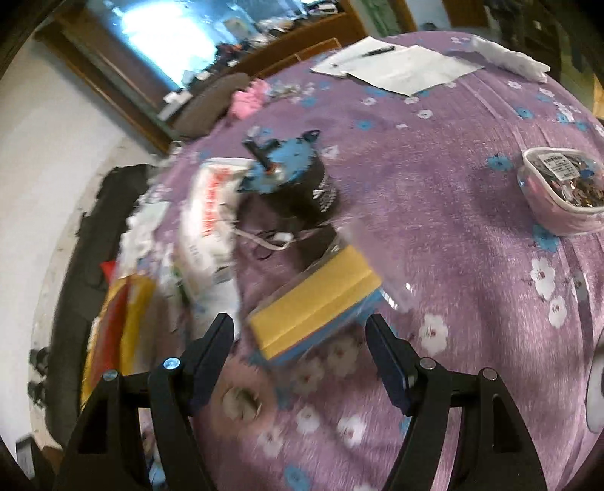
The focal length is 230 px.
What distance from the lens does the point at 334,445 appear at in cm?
9.9

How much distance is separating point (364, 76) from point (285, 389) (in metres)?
0.407

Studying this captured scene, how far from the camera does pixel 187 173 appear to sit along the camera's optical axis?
0.410 m

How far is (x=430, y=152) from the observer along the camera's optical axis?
160 millimetres

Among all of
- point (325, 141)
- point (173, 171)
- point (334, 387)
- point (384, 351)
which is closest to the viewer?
point (384, 351)

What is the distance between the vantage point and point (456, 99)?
0.170 metres

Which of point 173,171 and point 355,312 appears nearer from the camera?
point 355,312

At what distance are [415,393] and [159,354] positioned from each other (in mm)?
250

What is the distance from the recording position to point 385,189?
0.543ft

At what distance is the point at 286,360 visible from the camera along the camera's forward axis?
0.461ft

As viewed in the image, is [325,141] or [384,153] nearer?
[384,153]

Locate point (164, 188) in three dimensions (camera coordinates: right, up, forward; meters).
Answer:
(-0.296, 0.147, 0.438)

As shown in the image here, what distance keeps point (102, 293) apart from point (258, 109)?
44.93 inches

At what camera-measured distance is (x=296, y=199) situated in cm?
15.9

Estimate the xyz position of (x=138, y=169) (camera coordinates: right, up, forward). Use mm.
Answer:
(-1033, 552, 1165)

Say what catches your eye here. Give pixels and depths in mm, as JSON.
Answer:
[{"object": "yellow-and-blue sponge", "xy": [317, 310], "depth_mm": 122}]

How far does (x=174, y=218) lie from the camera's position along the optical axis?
0.327 m

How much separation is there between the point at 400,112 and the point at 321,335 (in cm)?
23.6
